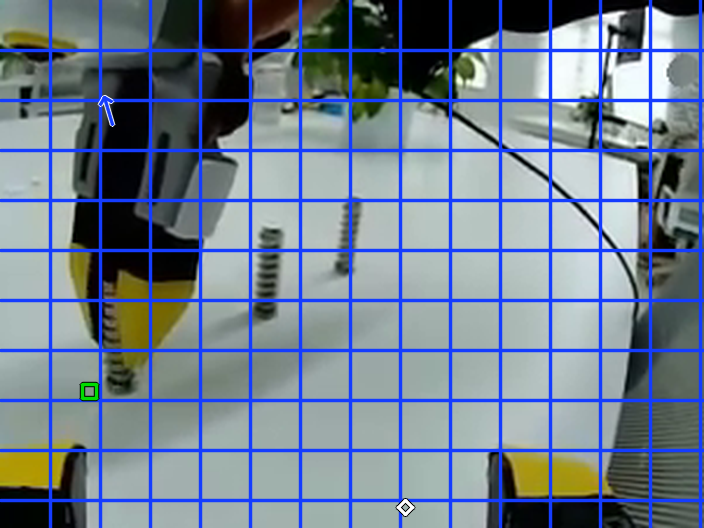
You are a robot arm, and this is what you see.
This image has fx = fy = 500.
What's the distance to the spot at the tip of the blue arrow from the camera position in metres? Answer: 0.19 m
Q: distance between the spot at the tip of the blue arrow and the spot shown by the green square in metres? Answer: 0.14 m
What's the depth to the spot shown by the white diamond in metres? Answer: 0.18 m
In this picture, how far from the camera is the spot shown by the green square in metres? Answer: 0.21 m
